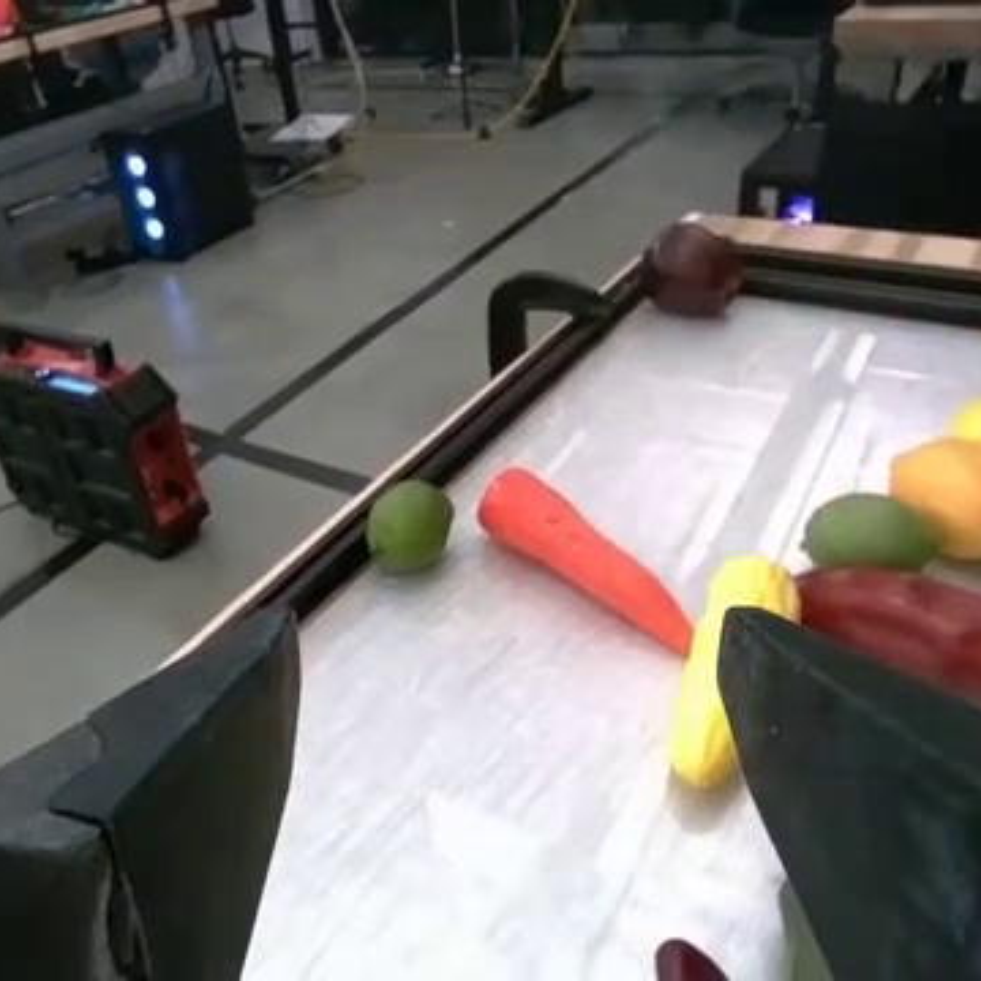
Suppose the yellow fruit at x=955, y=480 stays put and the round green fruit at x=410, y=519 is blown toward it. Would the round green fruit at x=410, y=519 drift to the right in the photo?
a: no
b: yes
b
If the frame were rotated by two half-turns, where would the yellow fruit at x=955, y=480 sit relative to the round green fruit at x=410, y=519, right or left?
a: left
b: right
b
